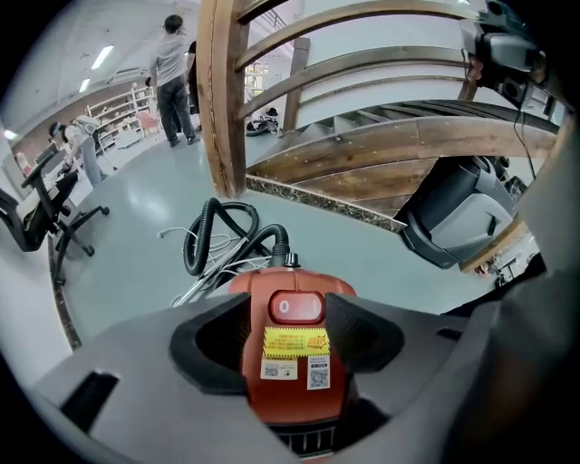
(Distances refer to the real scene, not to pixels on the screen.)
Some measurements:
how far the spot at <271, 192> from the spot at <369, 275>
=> 76.2 cm
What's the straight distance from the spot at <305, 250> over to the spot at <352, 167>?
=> 49.1 cm
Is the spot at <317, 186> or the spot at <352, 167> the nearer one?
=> the spot at <352, 167>
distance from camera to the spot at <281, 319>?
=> 11.1 cm
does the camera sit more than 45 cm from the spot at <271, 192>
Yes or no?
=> yes
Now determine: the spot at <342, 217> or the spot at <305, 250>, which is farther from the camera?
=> the spot at <342, 217>
